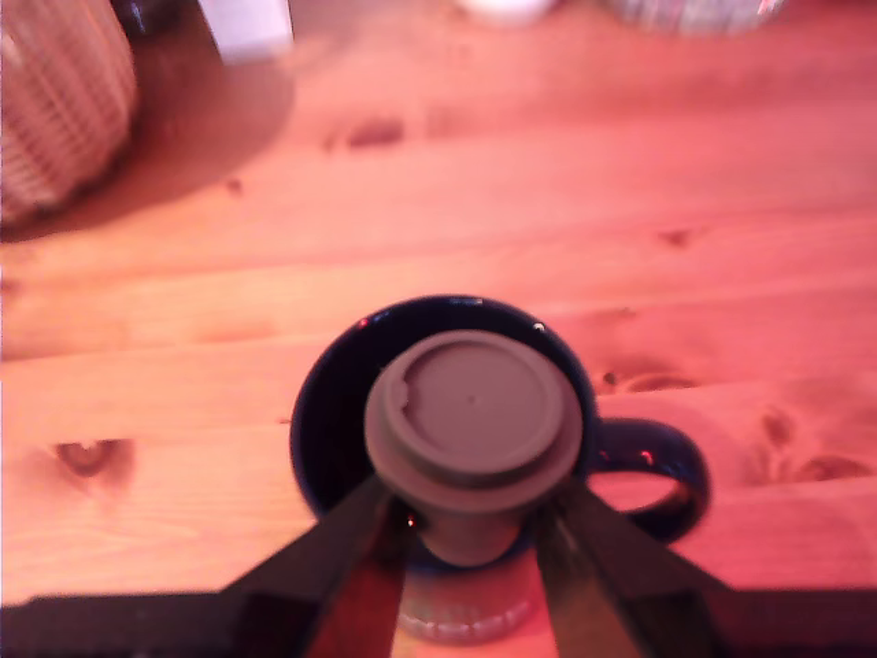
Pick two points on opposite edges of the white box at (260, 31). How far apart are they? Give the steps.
True size: about 5.6 cm
Edges: (210, 31), (292, 31)
Size in pixels = 292 - 210 = 82 px
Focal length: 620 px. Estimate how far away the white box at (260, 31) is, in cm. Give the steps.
Distance = focal length * true size / size in pixels = 620 * 5.6 / 82 = 42.3 cm
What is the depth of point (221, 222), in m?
0.355
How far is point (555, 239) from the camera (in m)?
0.335
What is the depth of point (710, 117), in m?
0.385
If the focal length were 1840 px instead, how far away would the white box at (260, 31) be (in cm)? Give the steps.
Distance = focal length * true size / size in pixels = 1840 * 5.6 / 82 = 125.7 cm
